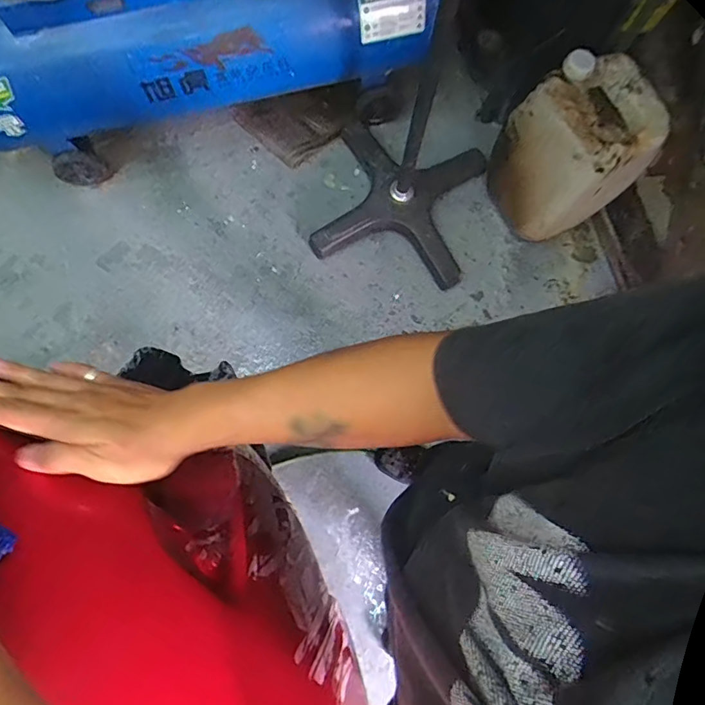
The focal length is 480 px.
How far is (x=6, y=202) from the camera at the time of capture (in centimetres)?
151.5

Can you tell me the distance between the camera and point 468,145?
6.207ft

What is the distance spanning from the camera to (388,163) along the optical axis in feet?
4.959

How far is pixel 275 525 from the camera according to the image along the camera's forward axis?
62.3 cm

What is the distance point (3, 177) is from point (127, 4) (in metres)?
0.819

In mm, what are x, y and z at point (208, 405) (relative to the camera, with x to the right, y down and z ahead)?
(-120, 44, 402)

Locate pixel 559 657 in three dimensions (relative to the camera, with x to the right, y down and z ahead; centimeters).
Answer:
(10.1, 14.9, 23.6)

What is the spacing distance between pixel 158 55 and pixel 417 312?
963 millimetres

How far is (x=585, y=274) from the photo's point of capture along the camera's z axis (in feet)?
5.064

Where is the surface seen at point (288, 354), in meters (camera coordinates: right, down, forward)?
(-0.193, 0.007, 1.464)

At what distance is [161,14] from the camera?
1.189 meters

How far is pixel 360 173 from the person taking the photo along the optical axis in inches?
61.91

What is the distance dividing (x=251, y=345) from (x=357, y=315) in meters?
0.334

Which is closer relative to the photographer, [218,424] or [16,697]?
[16,697]

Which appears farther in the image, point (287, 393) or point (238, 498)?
point (238, 498)

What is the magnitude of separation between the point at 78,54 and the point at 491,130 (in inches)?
50.68

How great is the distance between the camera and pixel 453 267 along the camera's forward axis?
1.529 m

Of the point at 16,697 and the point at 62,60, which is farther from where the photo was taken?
the point at 62,60

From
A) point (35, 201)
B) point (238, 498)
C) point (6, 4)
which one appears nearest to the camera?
point (238, 498)

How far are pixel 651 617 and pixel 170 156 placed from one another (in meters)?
1.770

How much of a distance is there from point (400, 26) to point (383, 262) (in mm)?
634

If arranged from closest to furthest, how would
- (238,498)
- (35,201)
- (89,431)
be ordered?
(89,431) → (238,498) → (35,201)

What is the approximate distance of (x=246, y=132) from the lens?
159.6cm
